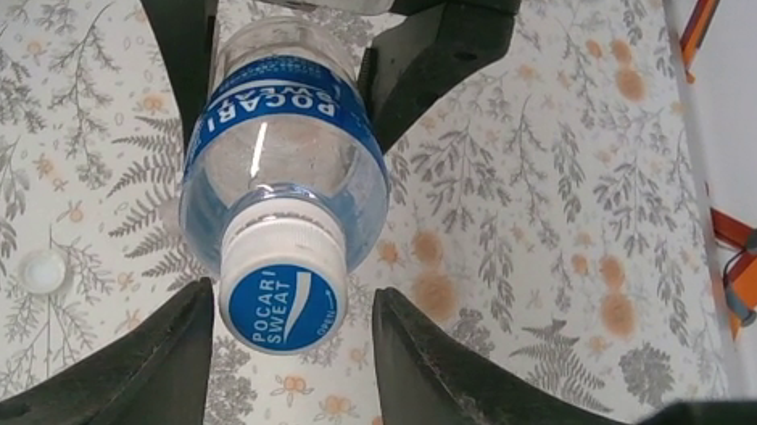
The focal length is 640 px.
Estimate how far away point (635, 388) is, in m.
0.570
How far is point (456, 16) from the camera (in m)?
0.178
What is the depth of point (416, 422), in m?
0.091
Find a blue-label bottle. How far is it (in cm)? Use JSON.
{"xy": [284, 134], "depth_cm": 16.5}
